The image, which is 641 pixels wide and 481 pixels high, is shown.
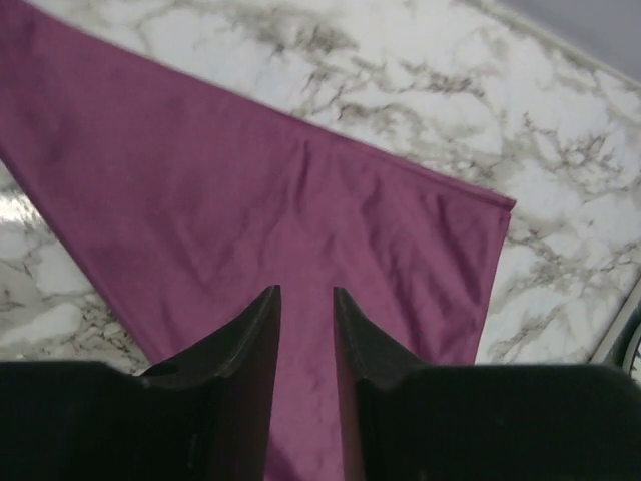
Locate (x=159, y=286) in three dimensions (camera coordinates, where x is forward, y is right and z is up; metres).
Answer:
(0.254, -0.106, -0.026)

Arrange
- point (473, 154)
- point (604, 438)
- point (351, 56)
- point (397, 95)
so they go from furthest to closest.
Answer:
point (473, 154) → point (397, 95) → point (351, 56) → point (604, 438)

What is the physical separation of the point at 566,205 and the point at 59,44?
486 mm

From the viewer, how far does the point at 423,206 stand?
34.8cm

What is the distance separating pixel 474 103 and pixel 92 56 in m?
0.31

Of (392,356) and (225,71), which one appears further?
(225,71)

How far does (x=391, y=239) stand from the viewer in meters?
0.34

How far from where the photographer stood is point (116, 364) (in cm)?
24.6

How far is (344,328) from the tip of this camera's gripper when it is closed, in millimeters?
49

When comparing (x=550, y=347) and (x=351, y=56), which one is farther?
(x=550, y=347)

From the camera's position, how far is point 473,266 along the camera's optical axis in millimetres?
382

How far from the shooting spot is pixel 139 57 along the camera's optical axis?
0.783 feet

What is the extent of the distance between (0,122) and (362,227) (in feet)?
0.79

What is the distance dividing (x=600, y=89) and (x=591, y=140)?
0.06 meters

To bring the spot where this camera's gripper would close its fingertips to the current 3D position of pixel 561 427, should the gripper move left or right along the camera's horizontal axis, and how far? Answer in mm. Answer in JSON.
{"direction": "right", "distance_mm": 25}

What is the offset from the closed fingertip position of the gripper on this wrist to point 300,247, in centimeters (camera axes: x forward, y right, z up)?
(14.8, -1.0, 1.7)

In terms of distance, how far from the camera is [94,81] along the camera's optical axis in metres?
0.23

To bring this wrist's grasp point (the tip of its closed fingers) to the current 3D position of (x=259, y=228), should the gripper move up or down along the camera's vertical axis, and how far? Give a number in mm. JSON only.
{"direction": "up", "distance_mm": 30}

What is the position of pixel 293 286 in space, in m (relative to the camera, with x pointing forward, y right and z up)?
(0.297, -0.022, -0.031)

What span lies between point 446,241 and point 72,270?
29.5cm

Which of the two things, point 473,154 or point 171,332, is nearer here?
point 171,332

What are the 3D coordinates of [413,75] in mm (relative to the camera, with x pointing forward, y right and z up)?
(333, 77, 145)

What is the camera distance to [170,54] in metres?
0.25

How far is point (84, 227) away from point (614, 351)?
591 millimetres

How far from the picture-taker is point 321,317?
0.31 metres

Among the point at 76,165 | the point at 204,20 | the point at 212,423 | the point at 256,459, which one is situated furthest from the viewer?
the point at 204,20

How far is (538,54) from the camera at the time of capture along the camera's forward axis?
0.40m
